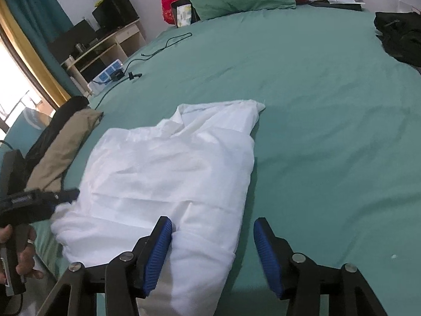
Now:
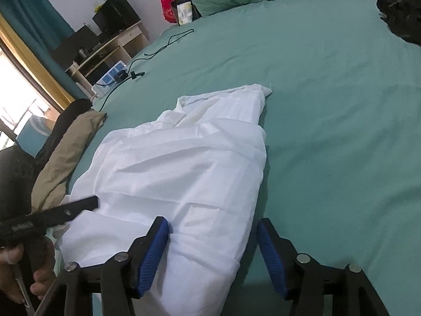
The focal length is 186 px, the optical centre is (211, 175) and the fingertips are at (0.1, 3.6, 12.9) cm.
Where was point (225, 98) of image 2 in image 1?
[221, 112]
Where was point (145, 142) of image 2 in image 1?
[144, 147]
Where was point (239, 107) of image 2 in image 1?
[233, 120]
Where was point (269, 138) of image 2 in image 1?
[259, 149]
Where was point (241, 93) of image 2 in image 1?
[237, 108]
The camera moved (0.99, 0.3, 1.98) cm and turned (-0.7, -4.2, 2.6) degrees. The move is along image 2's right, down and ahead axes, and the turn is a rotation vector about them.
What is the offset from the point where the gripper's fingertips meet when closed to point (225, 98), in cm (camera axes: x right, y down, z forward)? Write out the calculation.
Match in image 1: (221, 112)
Lens distortion: small
Corrected for the turn = (221, 112) rotated by (0.7, 4.2, -2.6) degrees = (232, 108)
Parallax in y = 108 - 98 = 10 px
Pixels from centre = 108 - 175 = -67 px
Depth = (focal length * move down - pixels from centre * move ahead) / parallax = (186 * 0.3 - (-67) * 1.98) / 10 = (55.8 - (-132.66)) / 10 = 188.46 / 10 = 18.8 cm
Right of the camera ~ 1.4 cm
Down from the camera ~ -8.3 cm
From the fingertips = (right, down, depth) - fingertips = (1.4, -8.3, 18.8) - (0.1, 3.6, 12.9) = (1.3, -11.9, 5.9) cm
Between the fingers? no
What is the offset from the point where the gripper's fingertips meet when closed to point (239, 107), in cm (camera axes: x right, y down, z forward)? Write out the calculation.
Match in image 1: (233, 120)
Lens distortion: small
Corrected for the turn = (233, 120) rotated by (0.7, 4.2, -2.6) degrees = (244, 116)
Parallax in y = 116 - 107 = 9 px, too small to triangulate
Depth ~ 16.5 cm
Right of the camera ~ 2.5 cm
Down from the camera ~ -6.4 cm
From the fingertips = (right, down, depth) - fingertips = (2.5, -6.4, 16.5) - (0.1, 3.6, 12.9) = (2.4, -10.0, 3.6) cm
Between the fingers? no
